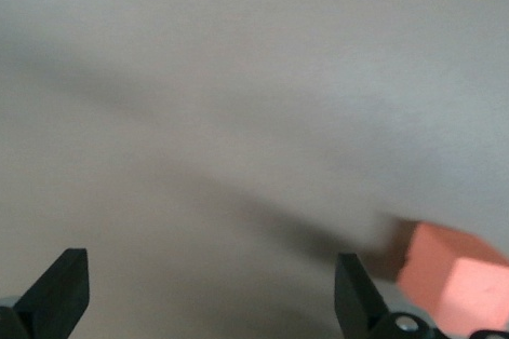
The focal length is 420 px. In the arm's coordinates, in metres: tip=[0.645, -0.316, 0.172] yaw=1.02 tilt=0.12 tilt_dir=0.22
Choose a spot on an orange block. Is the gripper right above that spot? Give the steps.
Orange block: at (469, 286)
Where the gripper would land: (208, 158)
Gap right in the picture ~ 0.193 m
Gap up in the picture ~ -0.092 m
Picture right, in the arm's axes = (cos(yaw), sin(yaw)) = (cos(1.02), sin(1.02)) = (0.523, 0.852)
Picture up, in the arm's axes = (-sin(yaw), cos(yaw)) = (-0.852, 0.523)
Move = gap right * picture right + gap up * picture up = 0.193 * (0.523, 0.852) + (-0.092) * (-0.852, 0.523) = (0.179, 0.116) m
Target = tip + move = (0.645, -0.316) + (0.179, 0.116) = (0.824, -0.200) m
Length of the move = sqrt(0.179**2 + 0.116**2) = 0.213 m
Lined up (within 0.02 m)? 0.213 >= 0.02, so no
